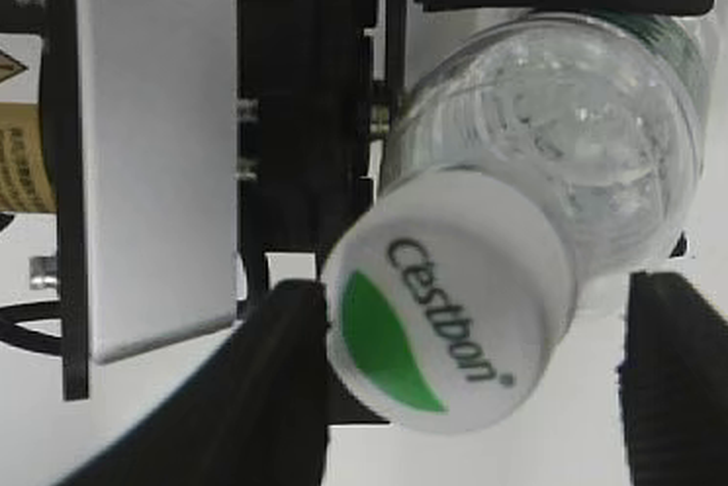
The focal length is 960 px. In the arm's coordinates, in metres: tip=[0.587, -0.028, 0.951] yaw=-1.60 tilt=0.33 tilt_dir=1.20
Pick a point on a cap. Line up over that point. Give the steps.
Cap: at (447, 320)
Spot straight below the gripper: (477, 344)
Error right in the picture ≈ -0.003 m
Error up in the picture ≈ 0.006 m
Picture right, in the arm's axes = (cos(yaw), sin(yaw)) = (cos(-1.60), sin(-1.60)) = (-0.029, -1.000)
Picture up, in the arm's axes = (-sin(yaw), cos(yaw)) = (1.000, -0.029)
Move = error right * picture right + error up * picture up = -0.003 * (-0.029, -1.000) + 0.006 * (1.000, -0.029) = (0.006, 0.003) m
Target = tip + move = (0.587, -0.028) + (0.006, 0.003) = (0.593, -0.025) m
Length of the move = sqrt(0.006^2 + 0.003^2) = 0.007 m
Lined up before moving (within 0.02 m)? 0.007 < 0.02, so yes
